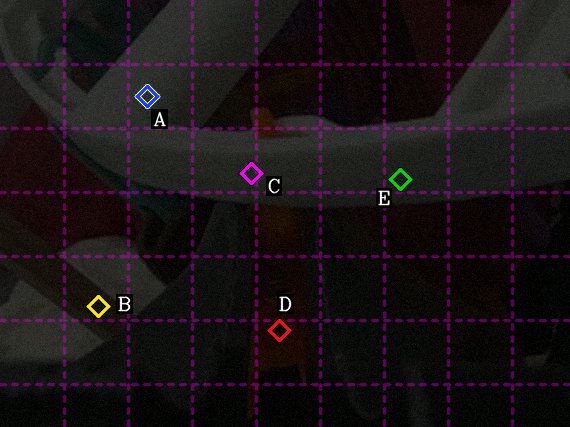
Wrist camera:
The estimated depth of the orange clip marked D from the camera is 0.142 m.
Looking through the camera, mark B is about 0.543 m away.
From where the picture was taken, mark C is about 0.131 m away.
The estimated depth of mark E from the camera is 0.119 m.
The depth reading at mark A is 0.155 m.
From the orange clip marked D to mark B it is 0.423 m.
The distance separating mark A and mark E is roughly 0.061 m.
